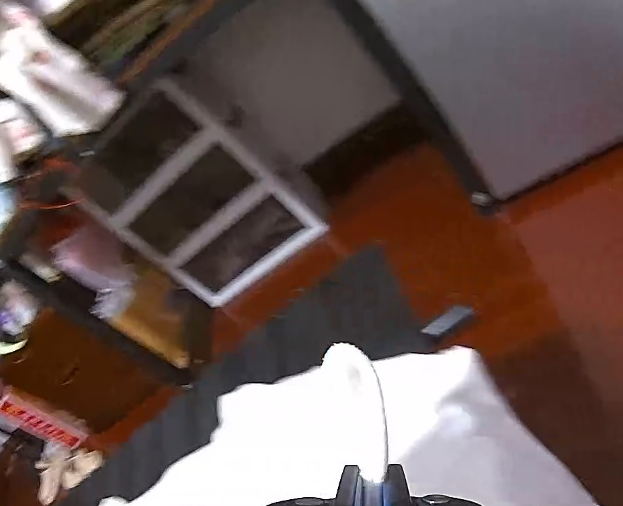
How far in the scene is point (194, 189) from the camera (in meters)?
1.352

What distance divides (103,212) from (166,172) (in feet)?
0.736

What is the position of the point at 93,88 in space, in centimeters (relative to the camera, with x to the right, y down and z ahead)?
(-36.4, -28.8, 76.4)

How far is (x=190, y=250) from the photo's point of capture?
1.464m

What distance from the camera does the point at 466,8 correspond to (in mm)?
757

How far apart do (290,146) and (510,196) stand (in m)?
0.703

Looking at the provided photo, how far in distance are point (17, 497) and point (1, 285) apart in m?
1.367

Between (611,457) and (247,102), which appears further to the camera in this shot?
(247,102)

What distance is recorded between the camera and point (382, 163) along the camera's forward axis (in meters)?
1.490

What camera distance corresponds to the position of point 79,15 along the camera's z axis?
0.726 meters

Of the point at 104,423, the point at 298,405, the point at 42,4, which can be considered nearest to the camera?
the point at 298,405

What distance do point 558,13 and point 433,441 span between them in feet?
2.678

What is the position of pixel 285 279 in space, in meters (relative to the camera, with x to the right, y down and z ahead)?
(-0.074, 0.073, 1.437)

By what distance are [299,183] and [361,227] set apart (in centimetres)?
24.9

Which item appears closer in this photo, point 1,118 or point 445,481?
point 445,481

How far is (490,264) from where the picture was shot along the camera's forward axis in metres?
0.997

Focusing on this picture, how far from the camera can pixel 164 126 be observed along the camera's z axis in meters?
1.229

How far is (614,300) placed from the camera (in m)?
0.765

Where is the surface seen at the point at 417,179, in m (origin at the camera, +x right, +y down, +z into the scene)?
(0.276, -0.203, 1.334)

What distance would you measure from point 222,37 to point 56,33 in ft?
2.046

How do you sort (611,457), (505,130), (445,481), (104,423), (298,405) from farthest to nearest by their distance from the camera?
(104,423) → (505,130) → (611,457) → (298,405) → (445,481)

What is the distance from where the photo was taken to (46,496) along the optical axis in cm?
168.1

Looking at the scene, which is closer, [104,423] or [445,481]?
[445,481]
